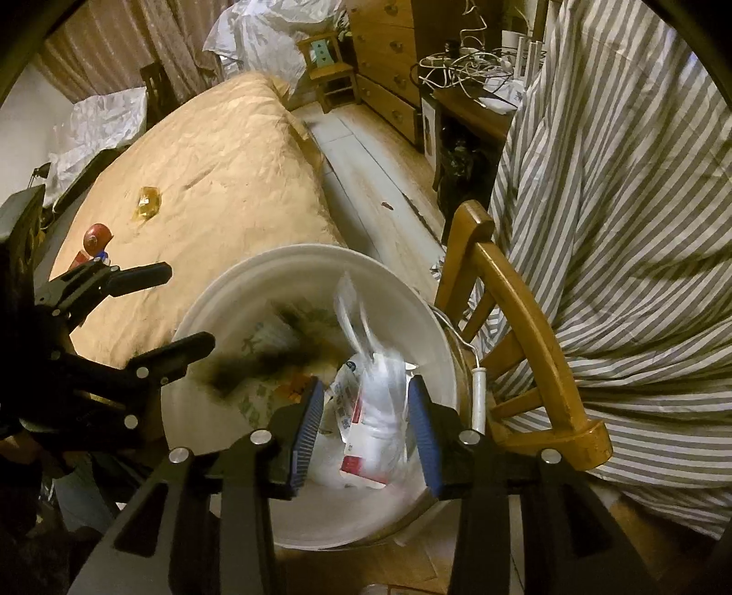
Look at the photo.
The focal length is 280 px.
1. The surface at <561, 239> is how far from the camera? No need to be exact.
16 inches
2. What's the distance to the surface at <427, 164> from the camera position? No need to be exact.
44 inches
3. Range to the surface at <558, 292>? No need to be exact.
18 inches
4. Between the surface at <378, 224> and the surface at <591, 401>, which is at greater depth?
the surface at <378, 224>
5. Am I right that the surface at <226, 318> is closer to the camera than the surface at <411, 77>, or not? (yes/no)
yes
